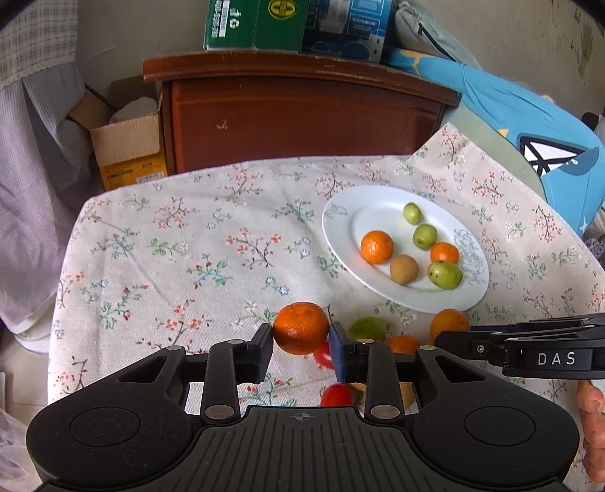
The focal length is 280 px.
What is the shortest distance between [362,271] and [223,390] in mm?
197

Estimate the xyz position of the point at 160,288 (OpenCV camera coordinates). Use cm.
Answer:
(-12.4, 2.3, 22.3)

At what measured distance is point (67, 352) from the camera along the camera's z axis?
0.512 ft

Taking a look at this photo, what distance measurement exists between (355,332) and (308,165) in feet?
0.880

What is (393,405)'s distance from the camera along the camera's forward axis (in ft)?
0.203

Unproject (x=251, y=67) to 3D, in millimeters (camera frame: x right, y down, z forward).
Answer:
(-59, -222, 264)

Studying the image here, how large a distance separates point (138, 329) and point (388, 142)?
1.458 feet

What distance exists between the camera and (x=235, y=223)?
29.6 centimetres

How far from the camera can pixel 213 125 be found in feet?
1.029

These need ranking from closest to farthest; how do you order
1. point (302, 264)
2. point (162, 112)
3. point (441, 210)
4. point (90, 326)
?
point (90, 326) < point (302, 264) < point (162, 112) < point (441, 210)

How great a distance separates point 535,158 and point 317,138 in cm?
33.5

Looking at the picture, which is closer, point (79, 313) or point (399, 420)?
point (399, 420)

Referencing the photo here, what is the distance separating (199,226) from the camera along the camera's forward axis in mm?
287

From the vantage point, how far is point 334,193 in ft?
1.189

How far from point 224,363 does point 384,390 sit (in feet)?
0.169

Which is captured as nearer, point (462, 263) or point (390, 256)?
point (390, 256)

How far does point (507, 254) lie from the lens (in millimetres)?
337

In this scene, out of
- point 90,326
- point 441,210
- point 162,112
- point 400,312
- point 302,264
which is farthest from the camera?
point 441,210

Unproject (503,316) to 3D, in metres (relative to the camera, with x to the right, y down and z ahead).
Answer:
(0.218, 0.060, 0.249)

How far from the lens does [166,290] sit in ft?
0.729

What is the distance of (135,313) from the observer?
20.0 centimetres

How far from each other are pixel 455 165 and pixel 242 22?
403 mm

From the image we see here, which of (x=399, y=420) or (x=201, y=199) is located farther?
(x=201, y=199)
